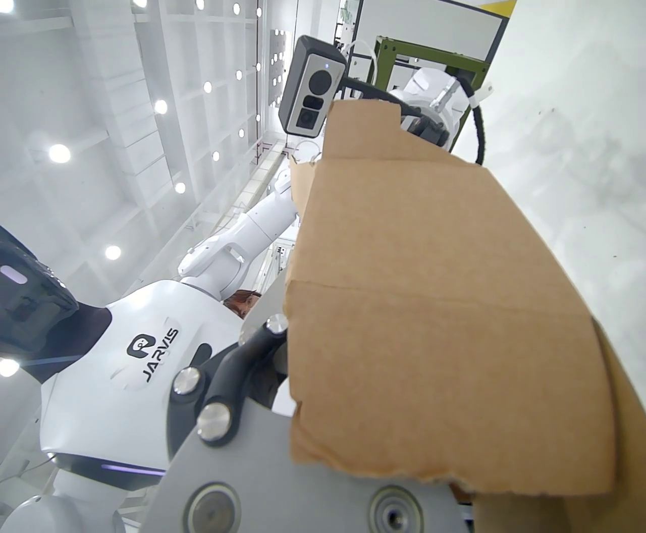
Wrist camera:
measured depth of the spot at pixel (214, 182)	6.13 meters
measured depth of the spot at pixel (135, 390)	0.28 meters
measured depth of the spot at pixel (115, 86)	3.51 meters
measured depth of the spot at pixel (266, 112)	7.05 meters
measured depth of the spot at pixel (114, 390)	0.27 meters
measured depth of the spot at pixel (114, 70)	3.44 meters
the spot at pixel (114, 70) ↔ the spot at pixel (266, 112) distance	4.21 meters
